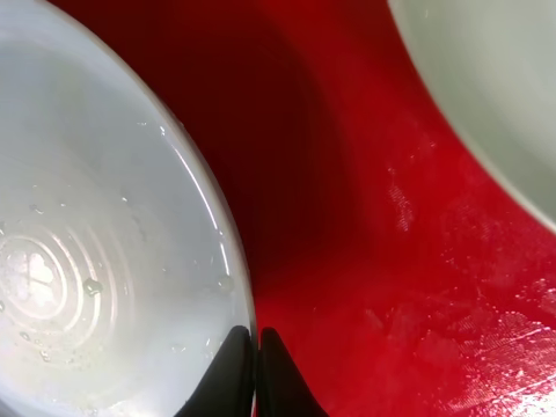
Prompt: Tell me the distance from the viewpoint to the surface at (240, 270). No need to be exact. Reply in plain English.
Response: I'd estimate 4 inches.

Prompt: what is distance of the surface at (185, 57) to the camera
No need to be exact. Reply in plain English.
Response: About 4 inches from the camera.

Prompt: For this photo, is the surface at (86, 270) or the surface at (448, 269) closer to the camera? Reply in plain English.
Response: Pretty sure it's the surface at (448, 269).

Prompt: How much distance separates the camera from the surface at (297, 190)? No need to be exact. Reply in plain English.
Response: Roughly 4 inches.

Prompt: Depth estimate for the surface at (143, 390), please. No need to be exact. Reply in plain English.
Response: Looks like 5 inches.

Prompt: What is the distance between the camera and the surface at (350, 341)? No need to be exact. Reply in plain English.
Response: The camera is 4 inches from the surface at (350, 341).

